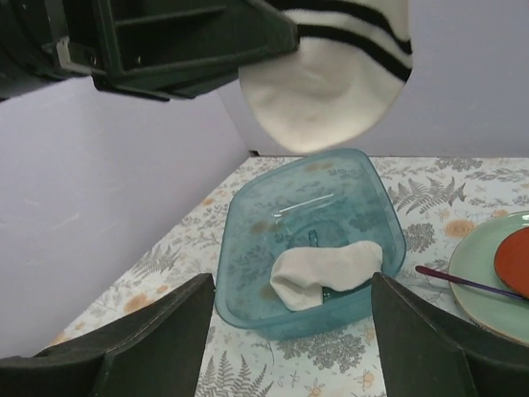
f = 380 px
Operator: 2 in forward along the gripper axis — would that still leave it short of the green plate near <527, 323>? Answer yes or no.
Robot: yes
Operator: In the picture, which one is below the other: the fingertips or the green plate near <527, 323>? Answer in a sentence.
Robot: The green plate near <527, 323> appears below the fingertips in the picture.
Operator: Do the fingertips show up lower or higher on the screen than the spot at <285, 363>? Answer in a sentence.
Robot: The fingertips are higher in the picture.
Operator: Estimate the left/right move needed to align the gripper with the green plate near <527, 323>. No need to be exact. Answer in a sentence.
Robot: The side-to-side move that centers the gripper on the green plate near <527, 323> is 24 cm right.
